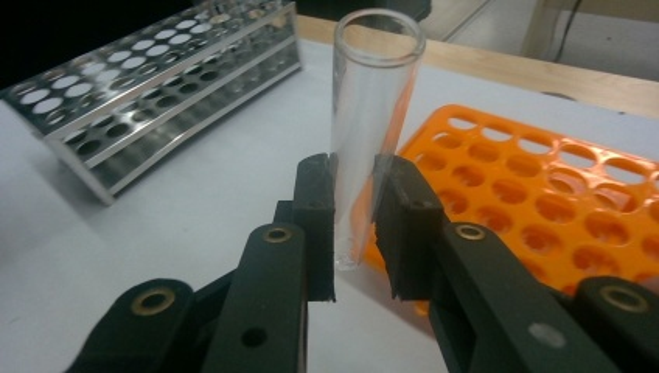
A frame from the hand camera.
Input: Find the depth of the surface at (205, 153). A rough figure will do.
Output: About 30 centimetres from the camera.
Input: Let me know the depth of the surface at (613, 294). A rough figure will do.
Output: Around 6 centimetres.
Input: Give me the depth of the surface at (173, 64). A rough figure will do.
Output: It's about 27 centimetres away.
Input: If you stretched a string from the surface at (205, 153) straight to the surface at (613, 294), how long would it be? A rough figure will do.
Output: ~30 centimetres
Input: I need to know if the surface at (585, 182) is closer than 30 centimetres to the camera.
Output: yes
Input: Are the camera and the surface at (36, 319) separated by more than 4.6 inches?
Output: yes
